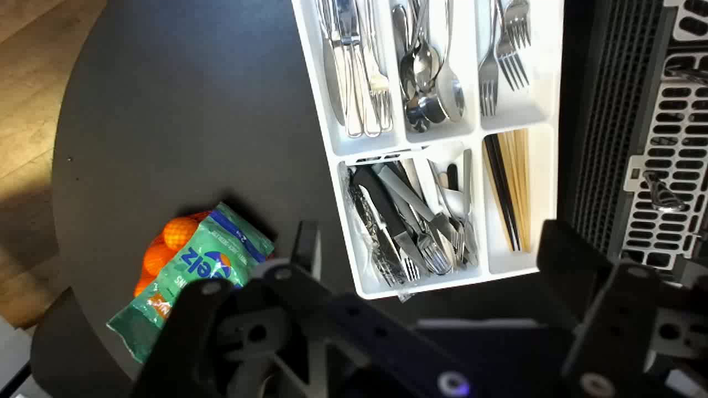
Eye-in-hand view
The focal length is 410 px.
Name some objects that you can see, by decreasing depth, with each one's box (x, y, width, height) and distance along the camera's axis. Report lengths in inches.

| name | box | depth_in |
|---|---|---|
| silver fork | [399, 249, 21, 32] | 23.5 |
| silver fork | [418, 235, 34, 40] | 23.1 |
| silver fork | [452, 224, 13, 43] | 22.6 |
| black chopstick | [485, 134, 35, 117] | 21.8 |
| green bag of oranges | [107, 203, 167, 160] | 20.6 |
| white cutlery tray | [292, 0, 272, 299] | 20.1 |
| silver fork | [365, 0, 27, 137] | 19.7 |
| silver fork | [478, 4, 20, 112] | 19.5 |
| silver fork | [495, 0, 34, 91] | 19.4 |
| silver spoon | [413, 34, 28, 59] | 19.3 |
| silver spoon | [399, 0, 29, 101] | 19.0 |
| silver fork | [504, 0, 26, 49] | 18.7 |
| silver knife | [317, 0, 27, 125] | 18.6 |

